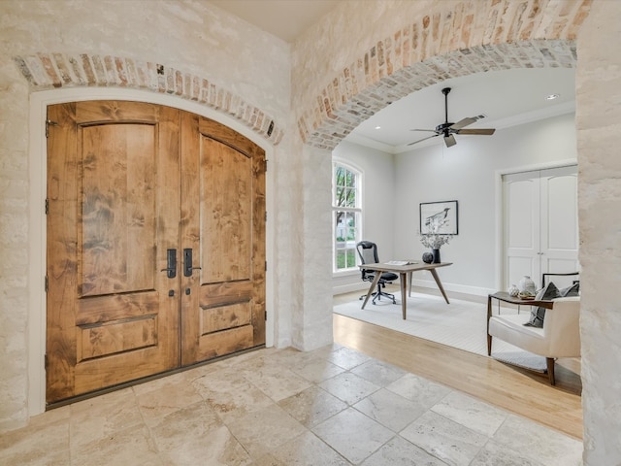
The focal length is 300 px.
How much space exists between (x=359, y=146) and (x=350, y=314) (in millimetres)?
3831

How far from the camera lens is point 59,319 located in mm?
2156

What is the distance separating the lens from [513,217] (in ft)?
18.4

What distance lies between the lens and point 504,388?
7.97ft

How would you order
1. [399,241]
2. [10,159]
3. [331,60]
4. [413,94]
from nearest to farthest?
1. [10,159]
2. [331,60]
3. [413,94]
4. [399,241]

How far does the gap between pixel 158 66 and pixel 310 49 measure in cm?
148

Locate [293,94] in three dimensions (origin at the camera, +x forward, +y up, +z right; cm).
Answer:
(323, 151, -19)

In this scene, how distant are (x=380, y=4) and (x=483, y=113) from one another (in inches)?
153

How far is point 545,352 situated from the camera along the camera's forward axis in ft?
8.21

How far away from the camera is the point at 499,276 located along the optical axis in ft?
18.7

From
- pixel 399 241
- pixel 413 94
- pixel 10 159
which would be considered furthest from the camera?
pixel 399 241

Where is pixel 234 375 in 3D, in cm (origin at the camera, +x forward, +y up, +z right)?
(260, -125, -67)

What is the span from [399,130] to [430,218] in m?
2.10

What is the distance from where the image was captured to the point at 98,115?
89.8 inches

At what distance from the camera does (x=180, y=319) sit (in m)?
2.65

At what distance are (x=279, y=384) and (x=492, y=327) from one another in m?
2.24

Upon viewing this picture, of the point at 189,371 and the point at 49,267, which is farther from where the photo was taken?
the point at 189,371

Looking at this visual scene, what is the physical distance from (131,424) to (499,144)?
6755 millimetres

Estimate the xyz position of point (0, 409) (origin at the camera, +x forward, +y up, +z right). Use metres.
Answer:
(1.90, -1.13, -1.99)

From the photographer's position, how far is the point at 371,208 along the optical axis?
6.86 metres

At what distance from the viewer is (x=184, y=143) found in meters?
2.65

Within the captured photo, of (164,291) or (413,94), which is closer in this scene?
(164,291)
